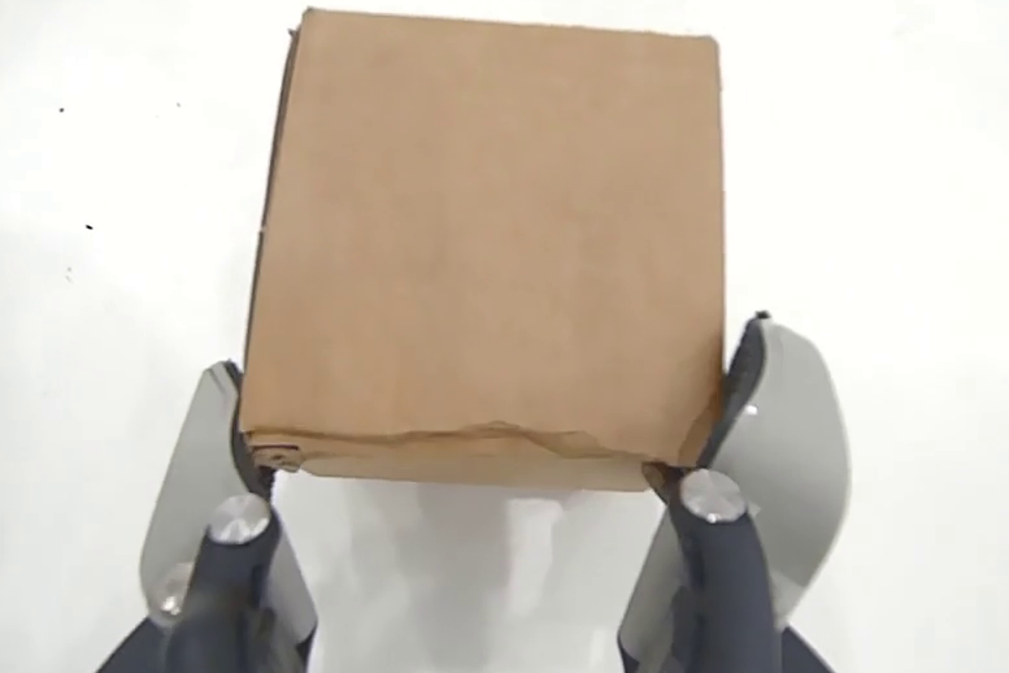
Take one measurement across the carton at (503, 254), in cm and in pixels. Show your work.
Real span ≈ 7.4 cm
Edge pixels: (260, 238), (723, 270)
Span in the image = √((723 − 260)² + (270 − 238)²) = 464 px
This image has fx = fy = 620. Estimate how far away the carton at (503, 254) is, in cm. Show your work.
Depth = focal length × real span / span in the image = 620 × 7.4 / 464 = 9.9 cm
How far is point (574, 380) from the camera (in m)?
0.093
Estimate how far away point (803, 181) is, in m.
0.192
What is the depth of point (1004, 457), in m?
0.174
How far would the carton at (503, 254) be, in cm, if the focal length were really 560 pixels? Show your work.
Depth = focal length × real span / span in the image = 560 × 7.4 / 464 = 8.9 cm
